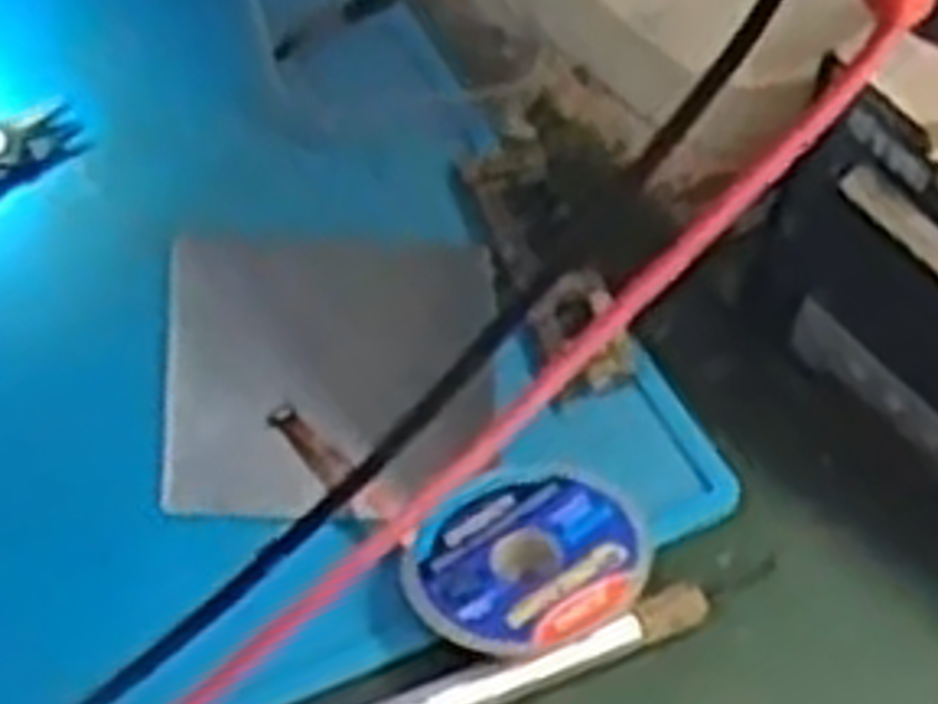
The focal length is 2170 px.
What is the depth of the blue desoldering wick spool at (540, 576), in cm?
41.3
